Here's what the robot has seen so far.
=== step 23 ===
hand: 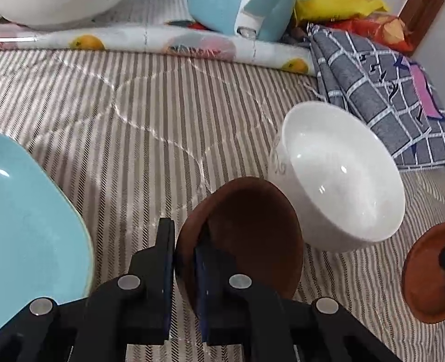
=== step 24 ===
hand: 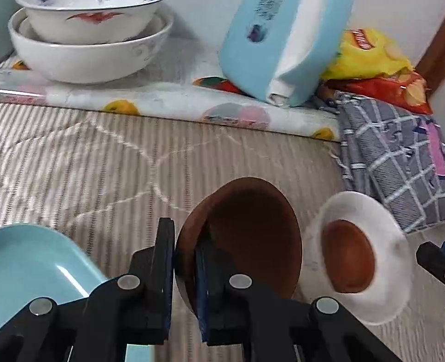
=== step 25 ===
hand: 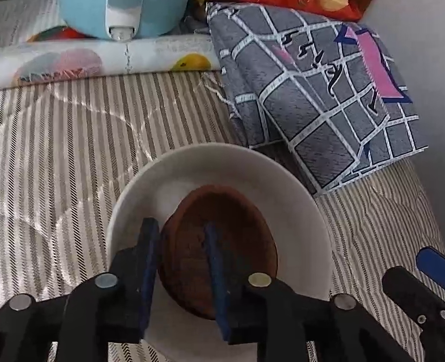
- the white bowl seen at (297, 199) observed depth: 7 inches.
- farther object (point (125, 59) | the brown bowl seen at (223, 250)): Point (125, 59).
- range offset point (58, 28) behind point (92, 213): 2 inches.
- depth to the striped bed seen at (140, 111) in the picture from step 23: 9 inches.
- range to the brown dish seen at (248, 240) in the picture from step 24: 6 inches.
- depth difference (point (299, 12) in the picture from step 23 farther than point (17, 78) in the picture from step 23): 6 inches.
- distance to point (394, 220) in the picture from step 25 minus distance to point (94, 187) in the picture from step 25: 3 inches.
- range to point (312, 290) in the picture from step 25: 6 inches.
